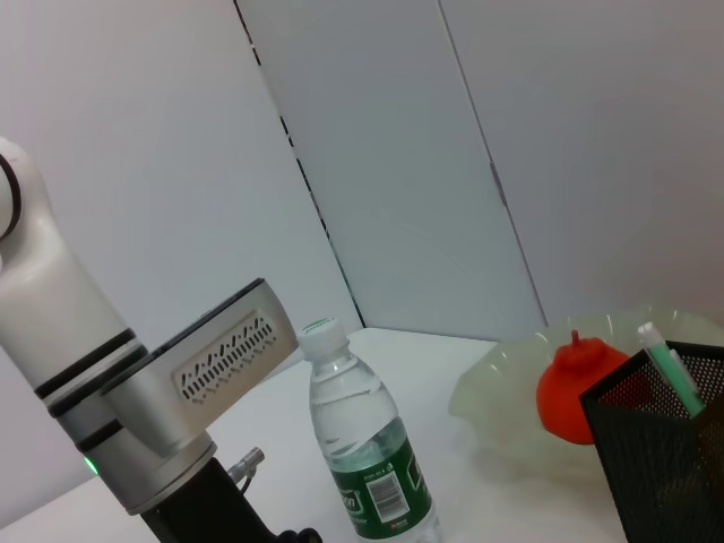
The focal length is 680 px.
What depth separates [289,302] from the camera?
3.373ft

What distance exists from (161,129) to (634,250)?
63.4 centimetres

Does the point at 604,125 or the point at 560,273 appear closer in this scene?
the point at 604,125

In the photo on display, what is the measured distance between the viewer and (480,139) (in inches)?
27.32

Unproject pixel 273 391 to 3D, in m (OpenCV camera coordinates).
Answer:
(-0.134, 0.165, 0.950)

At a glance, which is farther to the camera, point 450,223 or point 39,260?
point 450,223

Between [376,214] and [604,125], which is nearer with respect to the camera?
[604,125]

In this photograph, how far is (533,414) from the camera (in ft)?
1.957

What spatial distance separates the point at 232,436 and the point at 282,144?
42.9cm

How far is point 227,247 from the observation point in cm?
97.9

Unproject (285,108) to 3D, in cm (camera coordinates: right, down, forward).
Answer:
(-12.1, -23.9, 99.3)

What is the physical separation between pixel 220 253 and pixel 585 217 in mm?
538

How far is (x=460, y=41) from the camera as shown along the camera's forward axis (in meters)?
0.659

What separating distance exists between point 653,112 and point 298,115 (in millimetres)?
556

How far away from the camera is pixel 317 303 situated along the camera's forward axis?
105.0 cm

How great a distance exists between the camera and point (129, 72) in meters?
0.909

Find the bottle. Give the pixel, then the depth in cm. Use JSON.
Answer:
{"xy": [365, 459], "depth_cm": 46.1}

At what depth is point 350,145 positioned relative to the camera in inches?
35.19
